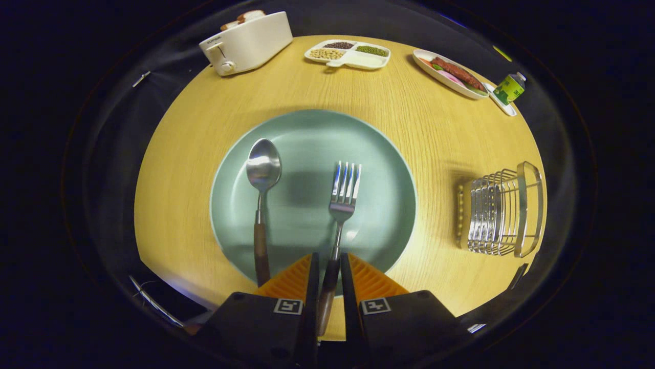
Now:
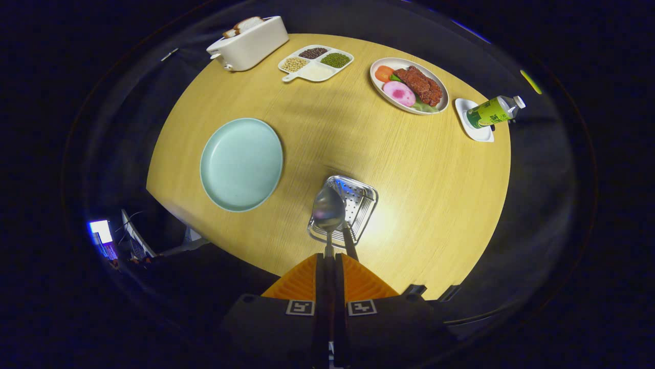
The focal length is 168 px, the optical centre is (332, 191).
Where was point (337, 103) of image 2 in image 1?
[412, 90]
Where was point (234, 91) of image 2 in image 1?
[244, 94]
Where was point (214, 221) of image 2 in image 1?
hidden
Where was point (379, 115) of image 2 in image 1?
[455, 102]
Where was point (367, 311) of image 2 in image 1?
on the gripper
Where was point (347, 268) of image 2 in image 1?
on the gripper
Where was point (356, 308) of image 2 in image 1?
on the gripper
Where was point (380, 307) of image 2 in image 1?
on the gripper
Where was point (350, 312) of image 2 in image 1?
on the gripper
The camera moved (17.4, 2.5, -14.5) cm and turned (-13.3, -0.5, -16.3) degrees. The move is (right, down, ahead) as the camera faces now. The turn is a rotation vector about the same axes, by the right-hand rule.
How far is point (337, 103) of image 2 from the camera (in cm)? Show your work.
Match in image 1: (412, 90)
Lens distortion: too large to triangulate
Depth ≈ 30.1 cm
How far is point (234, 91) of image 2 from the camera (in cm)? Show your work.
Match in image 1: (244, 94)
Lens distortion: too large to triangulate
Depth ≈ 31.3 cm
